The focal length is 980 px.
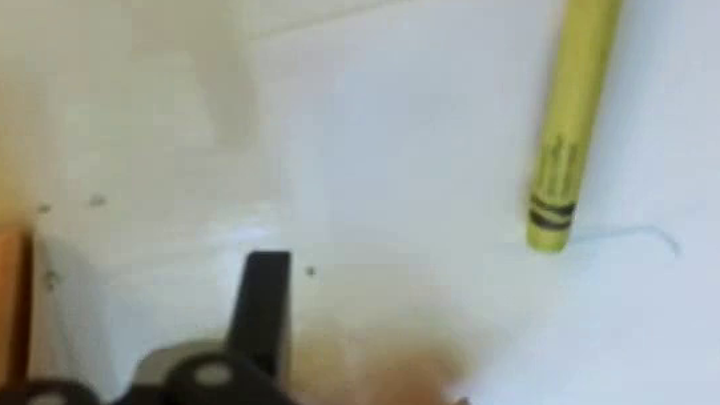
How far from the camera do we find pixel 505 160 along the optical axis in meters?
0.185

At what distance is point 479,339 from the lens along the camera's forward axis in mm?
220

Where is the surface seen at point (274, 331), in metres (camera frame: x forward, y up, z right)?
(0.132, -0.017, -0.012)

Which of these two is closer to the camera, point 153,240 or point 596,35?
point 596,35

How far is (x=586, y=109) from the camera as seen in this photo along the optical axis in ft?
0.561

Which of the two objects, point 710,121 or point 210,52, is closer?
point 210,52

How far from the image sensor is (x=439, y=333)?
21.7 cm

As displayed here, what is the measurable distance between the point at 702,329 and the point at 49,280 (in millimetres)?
149

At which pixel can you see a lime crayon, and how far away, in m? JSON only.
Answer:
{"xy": [591, 44], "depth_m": 0.162}

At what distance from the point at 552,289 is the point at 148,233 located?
89mm

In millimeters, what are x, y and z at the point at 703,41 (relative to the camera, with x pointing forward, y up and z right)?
(175, 29, 61)

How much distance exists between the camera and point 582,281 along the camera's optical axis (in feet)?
0.702

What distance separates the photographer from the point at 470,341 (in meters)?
0.220

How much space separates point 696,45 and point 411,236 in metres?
0.063

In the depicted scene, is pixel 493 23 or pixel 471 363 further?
pixel 471 363

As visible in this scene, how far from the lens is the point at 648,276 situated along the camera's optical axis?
217mm

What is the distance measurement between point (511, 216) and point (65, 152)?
8.7 centimetres

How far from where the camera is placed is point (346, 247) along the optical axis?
192mm
